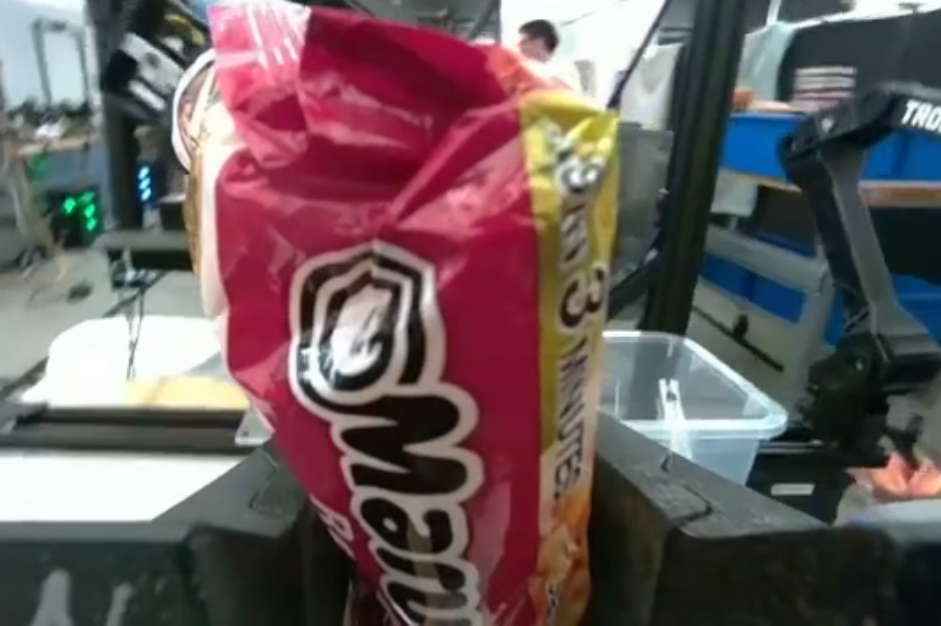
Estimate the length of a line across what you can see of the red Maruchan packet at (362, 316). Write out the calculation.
Real size ≈ 4.3 cm
Endpoints: (207, 305), (601, 334)
Size in the image = sqrt((601 - 207)^2 + (334 - 305)^2) = 395 px
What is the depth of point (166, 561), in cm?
3.4
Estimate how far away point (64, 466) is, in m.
0.595
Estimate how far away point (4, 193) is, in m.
4.285
